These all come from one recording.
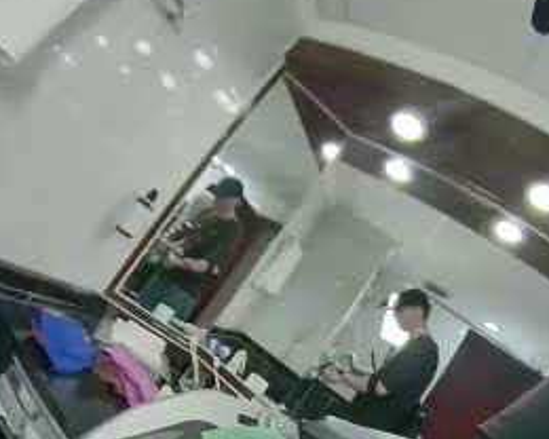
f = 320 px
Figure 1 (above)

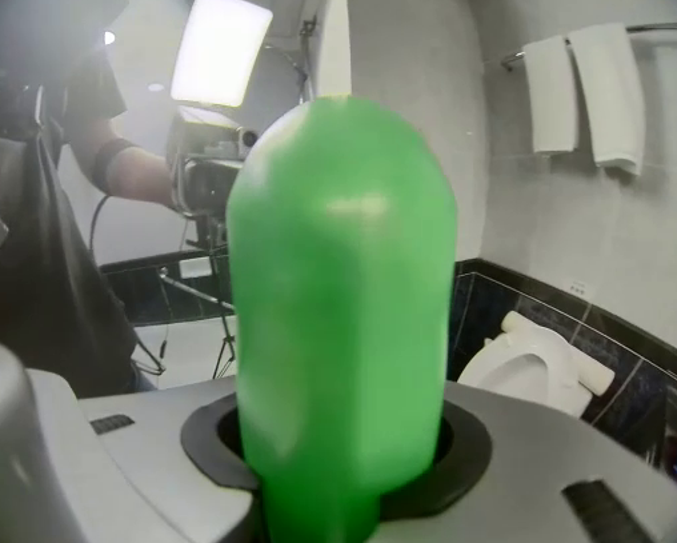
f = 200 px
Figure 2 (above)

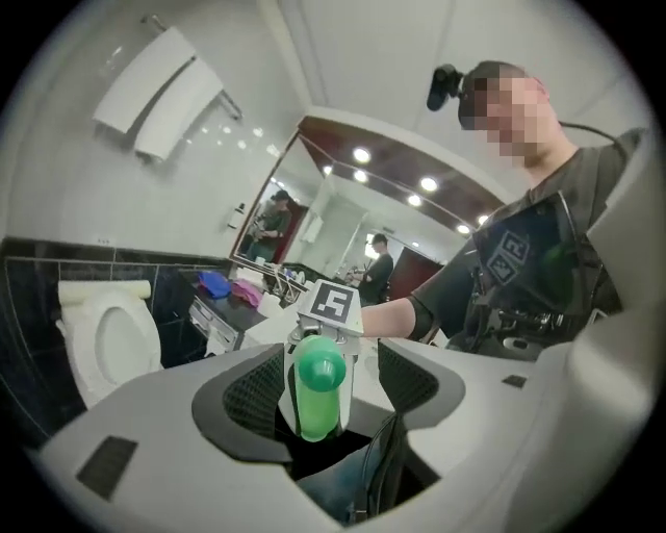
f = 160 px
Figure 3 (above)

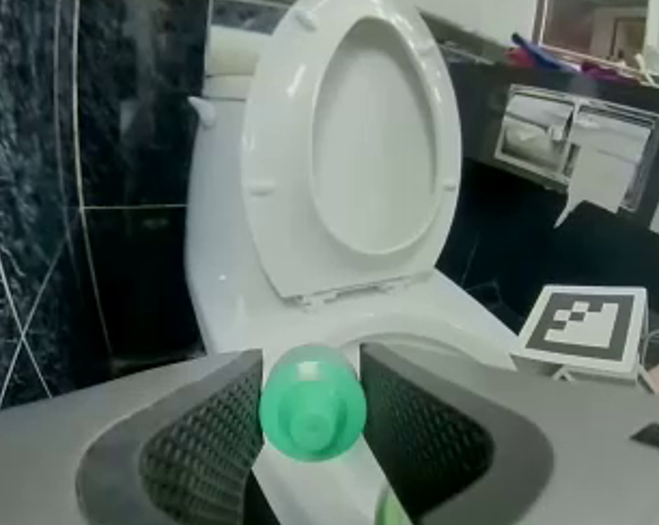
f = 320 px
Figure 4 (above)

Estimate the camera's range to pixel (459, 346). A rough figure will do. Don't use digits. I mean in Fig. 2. eighty-nine centimetres
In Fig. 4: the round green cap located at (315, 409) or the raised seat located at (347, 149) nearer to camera the round green cap
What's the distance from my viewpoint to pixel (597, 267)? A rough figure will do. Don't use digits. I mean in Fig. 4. ninety centimetres
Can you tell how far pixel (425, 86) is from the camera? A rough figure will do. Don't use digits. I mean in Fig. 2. forty-five centimetres
